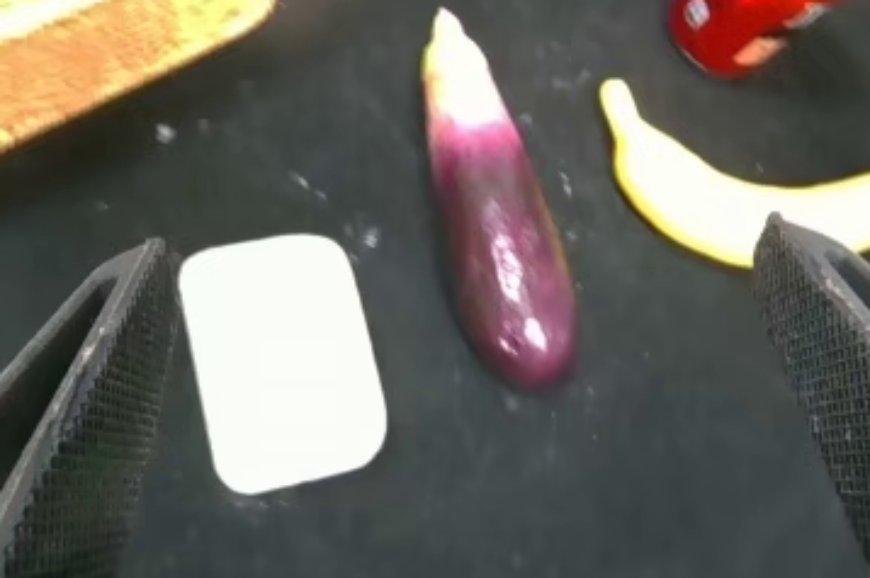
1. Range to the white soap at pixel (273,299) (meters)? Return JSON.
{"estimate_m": 0.276}
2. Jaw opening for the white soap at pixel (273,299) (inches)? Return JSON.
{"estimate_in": 2.4}
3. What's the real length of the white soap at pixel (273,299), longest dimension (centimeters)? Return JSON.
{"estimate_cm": 8.5}
